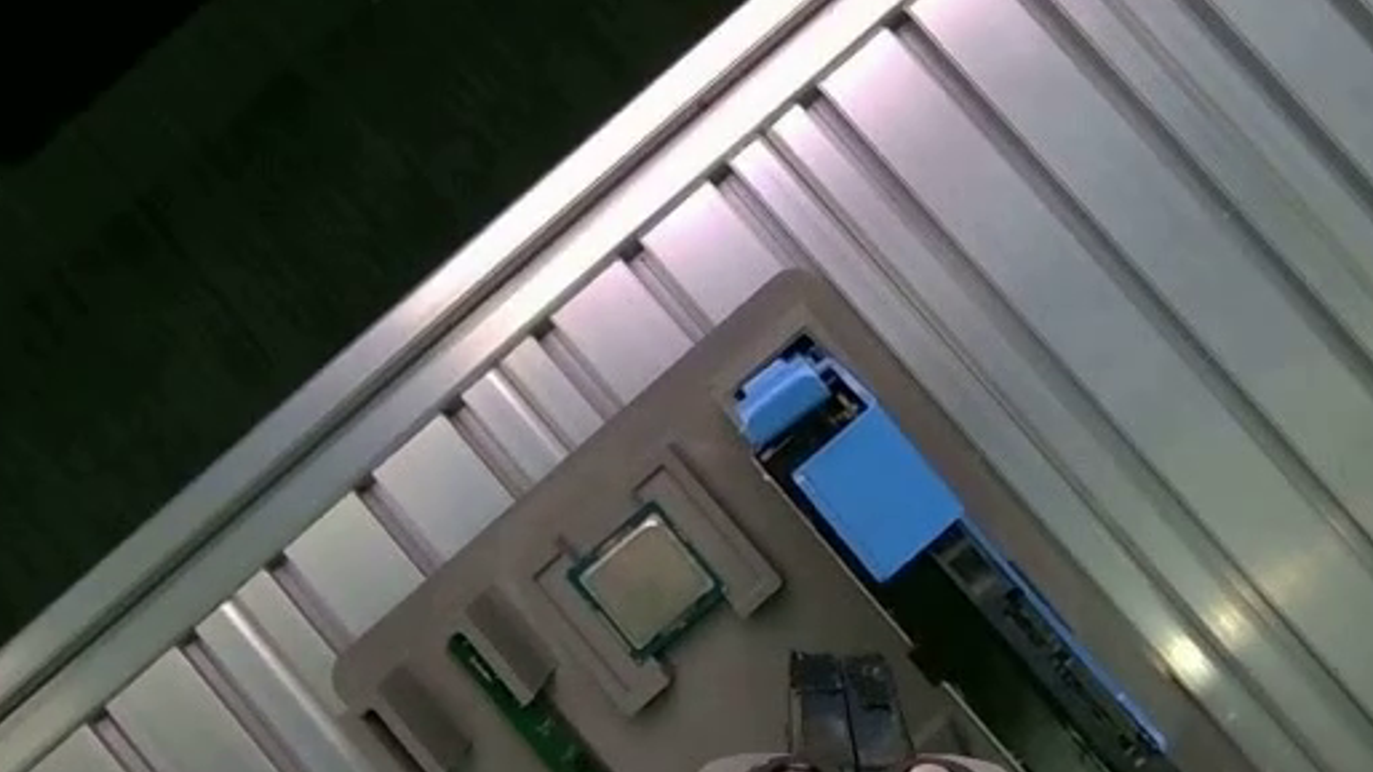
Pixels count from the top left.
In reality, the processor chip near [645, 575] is 3.3 cm wide.
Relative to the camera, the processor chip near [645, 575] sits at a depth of 33.0 cm.
